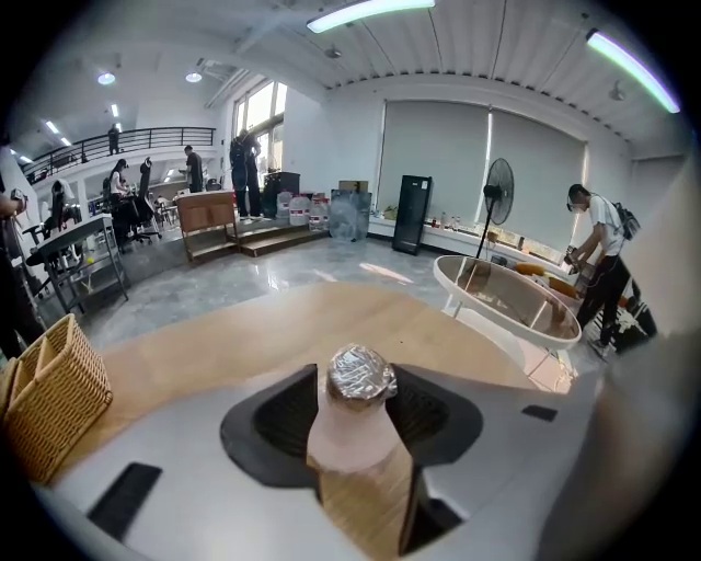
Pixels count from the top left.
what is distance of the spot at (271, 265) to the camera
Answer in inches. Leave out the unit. 65.0
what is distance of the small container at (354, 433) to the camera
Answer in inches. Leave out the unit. 5.1
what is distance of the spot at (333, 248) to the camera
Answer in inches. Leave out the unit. 91.3
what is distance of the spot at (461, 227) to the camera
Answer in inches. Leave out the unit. 95.9
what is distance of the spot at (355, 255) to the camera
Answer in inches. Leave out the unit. 82.7
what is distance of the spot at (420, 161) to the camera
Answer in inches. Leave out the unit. 93.0
